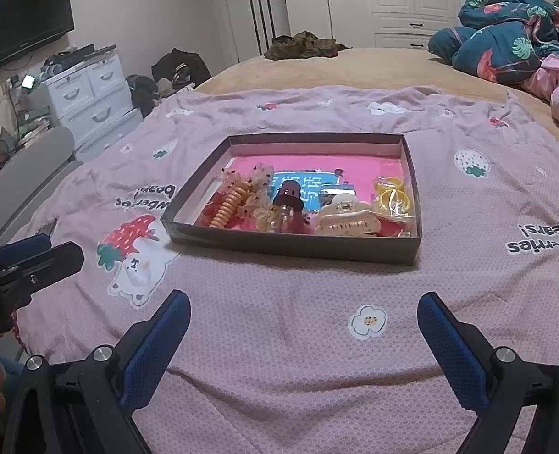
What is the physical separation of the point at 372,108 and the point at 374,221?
37.4cm

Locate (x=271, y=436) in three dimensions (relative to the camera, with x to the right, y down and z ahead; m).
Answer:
(-0.010, 0.157, 0.167)

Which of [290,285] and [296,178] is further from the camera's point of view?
[296,178]

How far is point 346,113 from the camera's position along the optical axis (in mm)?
546

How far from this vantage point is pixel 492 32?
0.682 metres

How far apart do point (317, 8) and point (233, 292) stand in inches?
106.79

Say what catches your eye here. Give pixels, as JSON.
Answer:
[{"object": "orange coiled hair tie", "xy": [229, 205]}, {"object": "rumpled teal floral duvet", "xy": [522, 39]}]

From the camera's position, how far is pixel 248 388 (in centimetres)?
19.6

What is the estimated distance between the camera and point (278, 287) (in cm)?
27.1

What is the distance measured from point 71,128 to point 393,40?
2.604 metres

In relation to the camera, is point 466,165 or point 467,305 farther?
point 466,165

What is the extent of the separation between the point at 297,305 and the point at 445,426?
6.67 inches

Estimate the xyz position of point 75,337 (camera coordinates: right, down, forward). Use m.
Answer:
(-0.240, 0.129, 0.246)

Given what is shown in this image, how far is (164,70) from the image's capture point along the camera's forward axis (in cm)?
197.0

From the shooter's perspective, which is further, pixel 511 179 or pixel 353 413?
pixel 511 179

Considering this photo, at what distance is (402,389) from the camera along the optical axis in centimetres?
17.0

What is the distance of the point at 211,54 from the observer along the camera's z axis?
9.022 ft

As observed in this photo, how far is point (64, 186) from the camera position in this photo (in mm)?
550
